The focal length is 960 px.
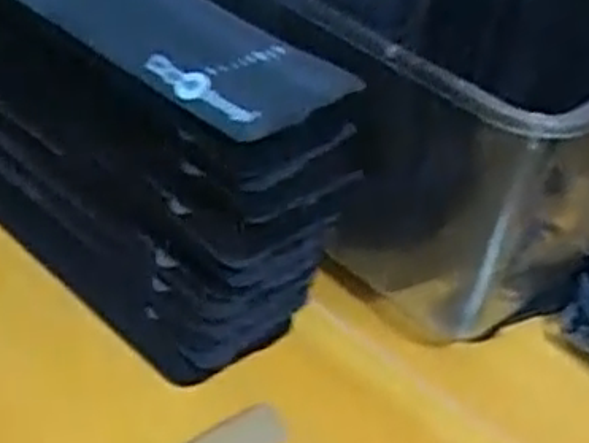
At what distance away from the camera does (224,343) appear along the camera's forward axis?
41.5cm

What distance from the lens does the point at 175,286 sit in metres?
0.42

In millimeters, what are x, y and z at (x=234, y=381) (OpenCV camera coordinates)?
(-26, 68, 416)

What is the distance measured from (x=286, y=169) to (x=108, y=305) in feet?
0.42

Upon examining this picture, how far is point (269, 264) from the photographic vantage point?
400 mm

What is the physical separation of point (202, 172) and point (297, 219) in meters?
0.04

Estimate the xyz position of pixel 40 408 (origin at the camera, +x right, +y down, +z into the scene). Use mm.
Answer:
(-105, 77, 401)

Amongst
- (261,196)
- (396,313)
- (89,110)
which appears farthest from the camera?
(396,313)

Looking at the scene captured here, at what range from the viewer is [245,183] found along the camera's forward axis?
0.37 m

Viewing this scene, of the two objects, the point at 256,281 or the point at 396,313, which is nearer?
the point at 256,281

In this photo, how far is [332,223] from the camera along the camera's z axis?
416 mm

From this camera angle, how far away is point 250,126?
359mm

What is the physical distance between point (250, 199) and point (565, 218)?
0.23m

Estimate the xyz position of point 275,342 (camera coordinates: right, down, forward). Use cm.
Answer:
(-0.9, 5.4, 43.8)

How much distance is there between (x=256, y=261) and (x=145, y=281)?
6.4 centimetres

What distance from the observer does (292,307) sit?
1.440 feet

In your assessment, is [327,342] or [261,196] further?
[327,342]

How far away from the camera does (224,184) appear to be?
1.243 feet

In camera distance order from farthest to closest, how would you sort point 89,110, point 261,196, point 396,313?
1. point 396,313
2. point 89,110
3. point 261,196

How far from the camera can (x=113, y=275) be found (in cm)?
44.5

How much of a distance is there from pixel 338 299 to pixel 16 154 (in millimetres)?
177

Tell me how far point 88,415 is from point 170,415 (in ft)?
0.11

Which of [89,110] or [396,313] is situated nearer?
[89,110]
